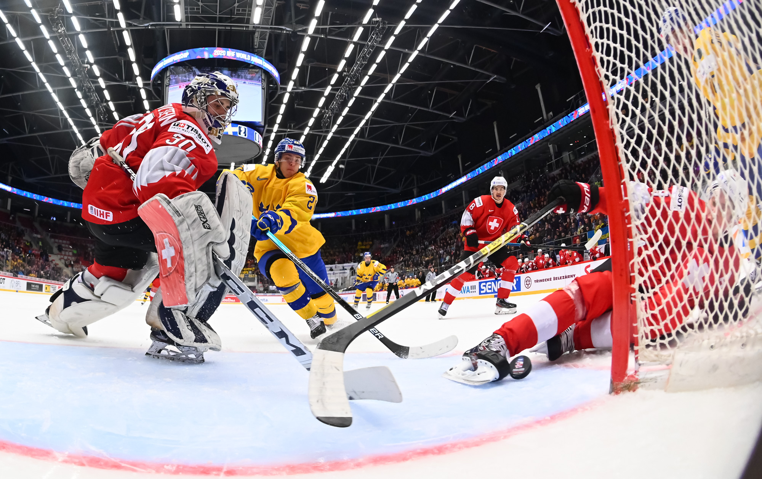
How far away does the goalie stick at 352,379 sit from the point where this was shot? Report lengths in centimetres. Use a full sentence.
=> The camera is separated from the goalie stick at 352,379 by 190 cm.
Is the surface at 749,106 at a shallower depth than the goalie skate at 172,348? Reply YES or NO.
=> YES.
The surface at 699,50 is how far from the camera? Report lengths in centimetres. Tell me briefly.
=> The depth of the surface at 699,50 is 191 cm.
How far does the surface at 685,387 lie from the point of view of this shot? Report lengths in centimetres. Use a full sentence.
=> Measured from the camera, the surface at 685,387 is 168 cm away.
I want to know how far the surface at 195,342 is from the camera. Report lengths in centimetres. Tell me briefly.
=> The depth of the surface at 195,342 is 270 cm.
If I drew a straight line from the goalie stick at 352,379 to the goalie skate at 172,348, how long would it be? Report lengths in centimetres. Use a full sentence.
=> The direct distance between the goalie stick at 352,379 and the goalie skate at 172,348 works out to 141 cm.
